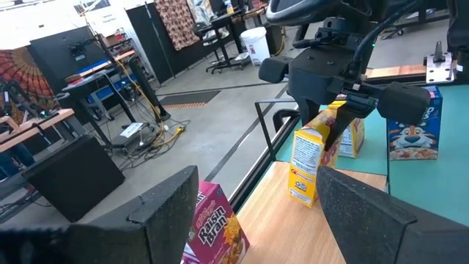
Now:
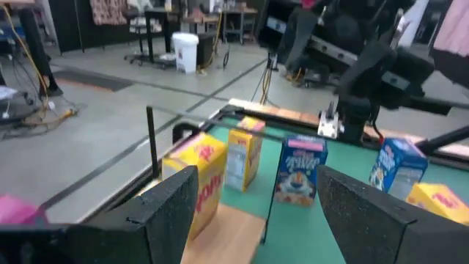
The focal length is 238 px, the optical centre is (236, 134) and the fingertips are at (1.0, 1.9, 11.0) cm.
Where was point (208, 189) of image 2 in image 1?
[325, 155]
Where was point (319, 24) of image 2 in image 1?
out of view
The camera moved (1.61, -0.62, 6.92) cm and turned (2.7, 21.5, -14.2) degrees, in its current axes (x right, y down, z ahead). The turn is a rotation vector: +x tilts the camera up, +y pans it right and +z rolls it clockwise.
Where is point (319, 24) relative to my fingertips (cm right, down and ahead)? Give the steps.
Same point in image 1: out of view, so can't triangulate
Estimated depth ≈ 26.1 cm
Right of the camera = (x − centre x) × depth / focal length = (319 − 236) × 26.1 / 238 = 9.1 cm
Down from the camera = (y − centre y) × depth / focal length = (24 − 134) × 26.1 / 238 = -12.1 cm
From the fingertips = (right, down, depth) − fingertips = (9.1, -12.1, 26.1) − (1.0, 1.9, 11.0) = (8.1, -14.0, 15.1) cm
Would the fingertips close on that exact spot? no
